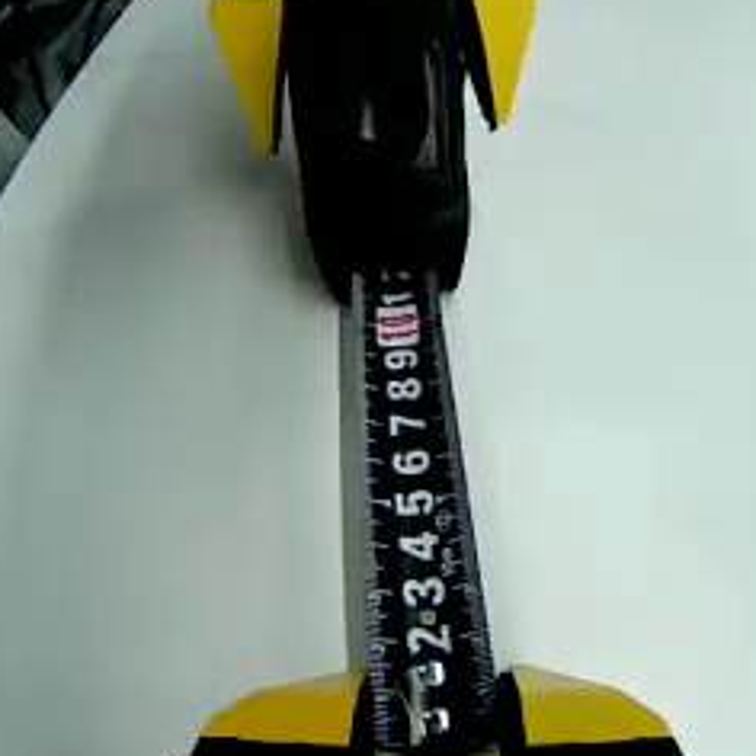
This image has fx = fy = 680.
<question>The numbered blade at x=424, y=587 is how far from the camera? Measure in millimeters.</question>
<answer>Its depth is about 129 millimeters.</answer>
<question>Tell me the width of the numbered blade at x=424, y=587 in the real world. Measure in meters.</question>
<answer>Approximately 0.021 meters.</answer>
